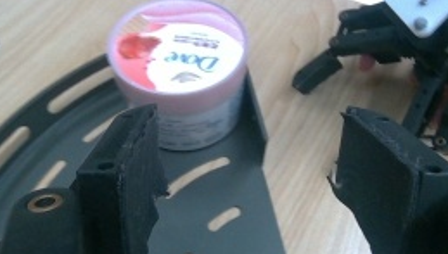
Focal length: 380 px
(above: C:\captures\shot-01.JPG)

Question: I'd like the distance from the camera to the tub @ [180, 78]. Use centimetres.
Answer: 24cm

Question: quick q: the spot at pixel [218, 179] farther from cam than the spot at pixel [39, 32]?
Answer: no

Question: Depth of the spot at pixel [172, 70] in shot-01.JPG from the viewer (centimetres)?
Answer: 24cm

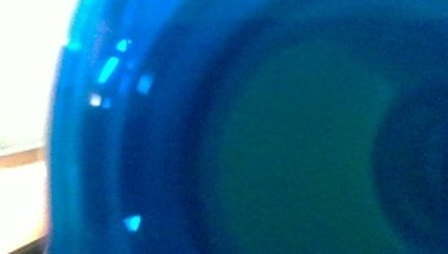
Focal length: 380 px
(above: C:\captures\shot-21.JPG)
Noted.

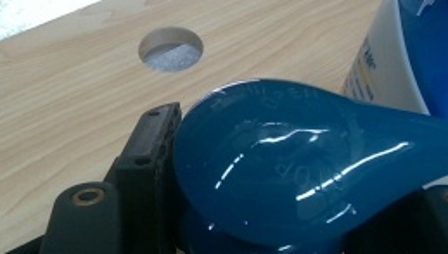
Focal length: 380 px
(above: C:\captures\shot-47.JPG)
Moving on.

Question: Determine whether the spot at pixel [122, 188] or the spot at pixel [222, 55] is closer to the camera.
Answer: the spot at pixel [122, 188]

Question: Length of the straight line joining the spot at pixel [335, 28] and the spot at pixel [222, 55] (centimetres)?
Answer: 10cm

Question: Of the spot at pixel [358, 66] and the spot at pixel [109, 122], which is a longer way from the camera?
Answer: the spot at pixel [109, 122]

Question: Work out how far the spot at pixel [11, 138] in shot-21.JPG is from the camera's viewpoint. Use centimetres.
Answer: 19cm

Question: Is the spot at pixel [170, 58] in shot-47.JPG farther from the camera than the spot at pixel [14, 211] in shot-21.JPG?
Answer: yes

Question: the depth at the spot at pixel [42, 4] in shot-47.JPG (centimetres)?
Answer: 122cm

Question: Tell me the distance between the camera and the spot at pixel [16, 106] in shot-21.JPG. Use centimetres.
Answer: 19cm

